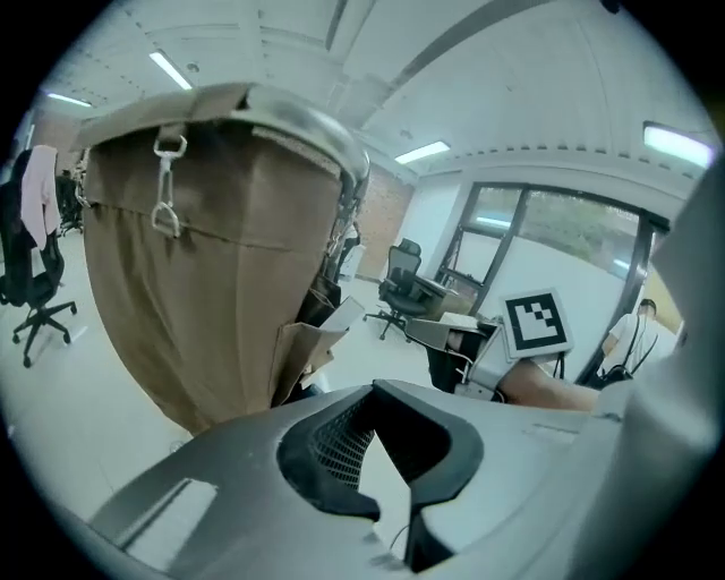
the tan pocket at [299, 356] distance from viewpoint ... 18.9 cm
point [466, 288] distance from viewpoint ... 248.4 cm
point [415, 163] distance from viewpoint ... 291.0 cm
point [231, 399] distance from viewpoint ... 13.7 cm
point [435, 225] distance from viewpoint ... 275.4 cm
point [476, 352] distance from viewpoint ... 15.6 cm
